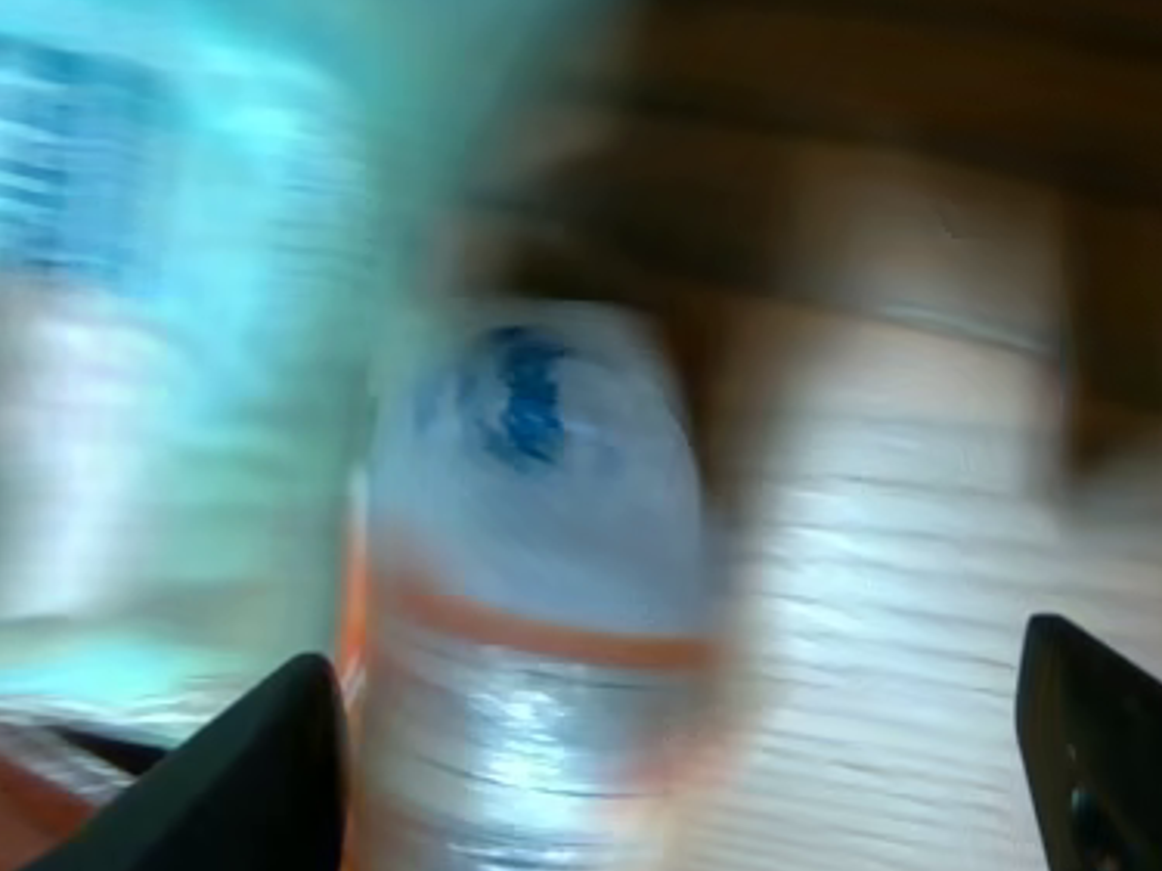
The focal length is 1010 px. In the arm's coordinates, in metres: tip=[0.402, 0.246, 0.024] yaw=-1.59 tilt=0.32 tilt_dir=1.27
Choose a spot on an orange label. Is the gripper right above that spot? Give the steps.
Orange label: at (553, 636)
Spot straight below the gripper: (681, 664)
Offset right in the image ≈ -0.011 m
Offset up in the image ≈ 0.006 m
Image right, in the arm's axes = (cos(yaw), sin(yaw)) = (cos(-1.59), sin(-1.59)) = (-0.019, -1.000)
Image up, in the arm's axes = (-sin(yaw), cos(yaw)) = (1.000, -0.019)
Move = offset right * image right + offset up * image up = -0.011 * (-0.019, -1.000) + 0.006 * (1.000, -0.019) = (0.006, 0.011) m
New position = tip + move = (0.402, 0.246) + (0.006, 0.011) = (0.408, 0.257) m
Length of the move = sqrt(0.006^2 + 0.011^2) = 0.013 m
Lined up (within 0.02 m)? 0.013 < 0.02, so yes
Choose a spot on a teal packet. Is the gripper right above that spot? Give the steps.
Teal packet: at (79, 206)
Spot straight below the gripper: (681, 664)
Offset right in the image ≈ -0.069 m
Offset up in the image ≈ 0.044 m
Image right, in the arm's axes = (cos(yaw), sin(yaw)) = (cos(-1.59), sin(-1.59)) = (-0.019, -1.000)
Image up, in the arm's axes = (-sin(yaw), cos(yaw)) = (1.000, -0.019)
Move = offset right * image right + offset up * image up = -0.069 * (-0.019, -1.000) + 0.044 * (1.000, -0.019) = (0.045, 0.068) m
New position = tip + move = (0.402, 0.246) + (0.045, 0.068) = (0.447, 0.314) m
Length of the move = sqrt(0.045^2 + 0.068^2) = 0.082 m
Lined up (within 0.02 m)? 0.082 >= 0.02, so no
